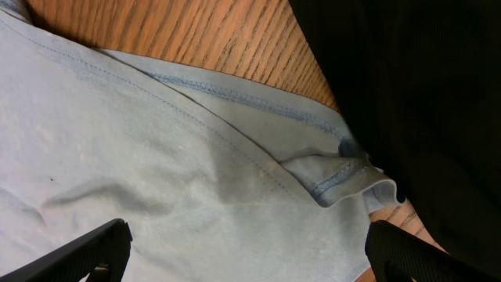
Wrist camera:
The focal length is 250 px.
> To keep a napkin apart from the black garment seen at (408, 52), which side of the photo, left or right, should it be placed on?
left
> Would the grey cloth seen at (166, 145) sit on the right once the photo is rotated through 180 degrees?
yes
